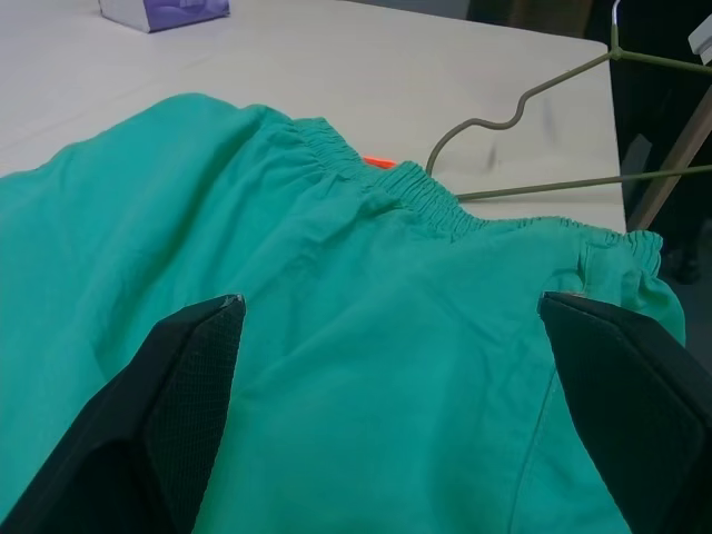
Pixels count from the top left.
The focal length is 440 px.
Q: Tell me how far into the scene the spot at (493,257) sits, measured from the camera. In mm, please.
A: 197 mm or so.
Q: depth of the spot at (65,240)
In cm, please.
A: The spot at (65,240) sits about 20.3 cm away.
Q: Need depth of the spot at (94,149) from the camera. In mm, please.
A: The depth is 245 mm.
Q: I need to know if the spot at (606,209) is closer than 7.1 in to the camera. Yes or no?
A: no
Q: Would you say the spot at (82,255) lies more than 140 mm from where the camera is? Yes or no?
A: yes
